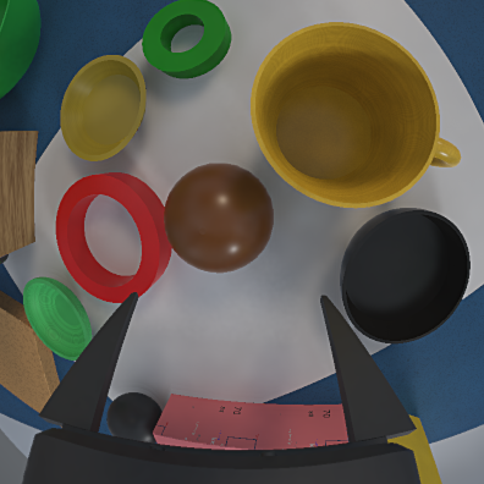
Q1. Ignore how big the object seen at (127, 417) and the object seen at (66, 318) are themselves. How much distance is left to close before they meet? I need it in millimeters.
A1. 58mm

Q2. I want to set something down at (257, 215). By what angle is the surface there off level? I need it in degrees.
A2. 54°

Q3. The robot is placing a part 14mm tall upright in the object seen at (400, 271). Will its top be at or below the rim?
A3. Yes

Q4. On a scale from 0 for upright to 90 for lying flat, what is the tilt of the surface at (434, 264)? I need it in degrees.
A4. 90°

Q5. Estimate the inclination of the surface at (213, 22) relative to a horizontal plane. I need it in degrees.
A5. 0°

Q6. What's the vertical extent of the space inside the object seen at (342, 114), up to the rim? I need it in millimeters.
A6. 83mm

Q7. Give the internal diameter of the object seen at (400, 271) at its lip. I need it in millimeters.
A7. 95mm

